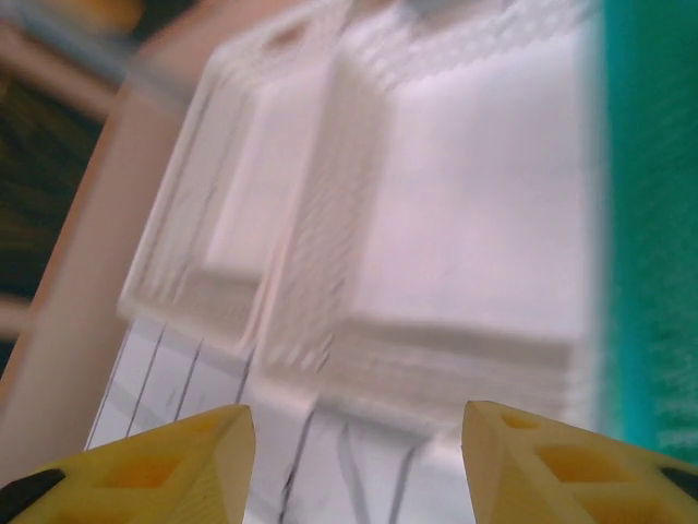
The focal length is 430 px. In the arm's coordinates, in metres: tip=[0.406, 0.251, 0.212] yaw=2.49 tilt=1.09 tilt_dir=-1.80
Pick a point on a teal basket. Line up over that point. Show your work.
Teal basket: at (668, 213)
Going straight down, the gripper lands at: (586, 459)
Error right in the image: about 0.073 m
Error up in the image: about 0.116 m
Image right, in the arm's axes = (cos(yaw), sin(yaw)) = (cos(2.49), sin(2.49)) = (-0.795, 0.606)
Image up, in the arm's axes = (-sin(yaw), cos(yaw)) = (-0.606, -0.795)
Move = error right * image right + error up * image up = 0.073 * (-0.795, 0.606) + 0.116 * (-0.606, -0.795) = (-0.128, -0.048) m
Goal = tip + move = (0.406, 0.251) + (-0.128, -0.048) = (0.278, 0.203) m
Distance to move = sqrt((-0.128)^2 + (-0.048)^2) = 0.137 m
Lined up to begin with (within 0.02 m)? 0.137 >= 0.02, so no
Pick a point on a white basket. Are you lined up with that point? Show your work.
White basket: at (386, 343)
Going straight down, the gripper lands at: (586, 459)
Error right in the image: about -0.119 m
Error up in the image: about 0.089 m
Image right, in the arm's axes = (cos(yaw), sin(yaw)) = (cos(2.49), sin(2.49)) = (-0.795, 0.606)
Image up, in the arm's axes = (-sin(yaw), cos(yaw)) = (-0.606, -0.795)
Move = error right * image right + error up * image up = -0.119 * (-0.795, 0.606) + 0.089 * (-0.606, -0.795) = (0.041, -0.143) m
Goal = tip + move = (0.406, 0.251) + (0.041, -0.143) = (0.447, 0.108) m
Distance to move = sqrt(0.041^2 + (-0.143)^2) = 0.149 m
Lined up (within 0.02 m)? 0.149 >= 0.02, so no
